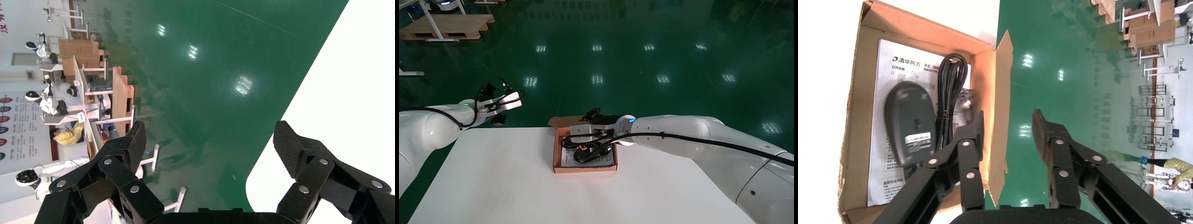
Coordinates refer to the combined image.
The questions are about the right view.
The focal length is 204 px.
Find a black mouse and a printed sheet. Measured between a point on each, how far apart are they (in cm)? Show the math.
Black mouse: pixel (909, 121), depth: about 26.4 cm
Printed sheet: pixel (890, 61), depth: about 26.6 cm
Difference in the image plane: about 8.3 cm
Depth difference = 26.6 - 26.4 = 0.2 cm
Total distance = sqrt(difference in the image plane^2 + depth difference^2) = sqrt(8.3^2 + 0.2^2) = 8.3 cm
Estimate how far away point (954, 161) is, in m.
0.107
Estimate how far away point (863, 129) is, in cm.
24.3
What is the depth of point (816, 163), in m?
0.219
